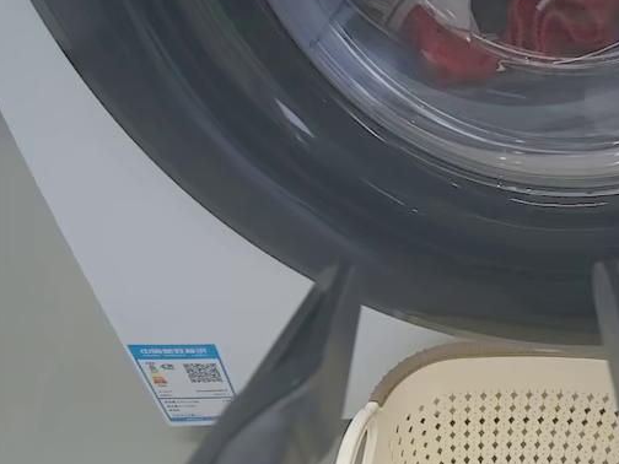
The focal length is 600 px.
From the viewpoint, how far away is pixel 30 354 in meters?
0.607

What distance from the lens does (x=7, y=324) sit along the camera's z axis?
2.077 ft

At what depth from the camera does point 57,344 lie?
61.4cm

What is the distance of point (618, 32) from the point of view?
35.2 centimetres

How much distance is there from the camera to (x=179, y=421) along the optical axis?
21.09 inches
